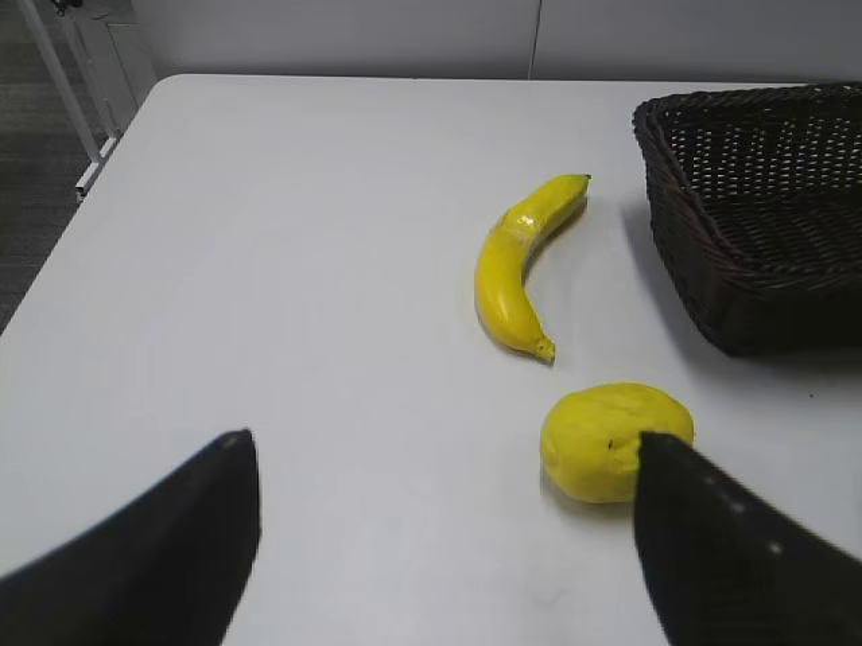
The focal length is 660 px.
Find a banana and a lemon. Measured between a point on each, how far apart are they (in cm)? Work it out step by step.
Banana: at (507, 312), depth ≈ 44.8 cm
Lemon: at (590, 434), depth ≈ 34.7 cm
Gap in the image plane ≈ 7.0 cm
Depth gap = 44.8 - 34.7 = 10.1 cm
Straight-line distance = √(gap in the image plane² + depth gap²) = √(7.0² + 10.1²) = 12.3 cm
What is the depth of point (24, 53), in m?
2.169
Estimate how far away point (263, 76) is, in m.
0.725
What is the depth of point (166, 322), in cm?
48.1
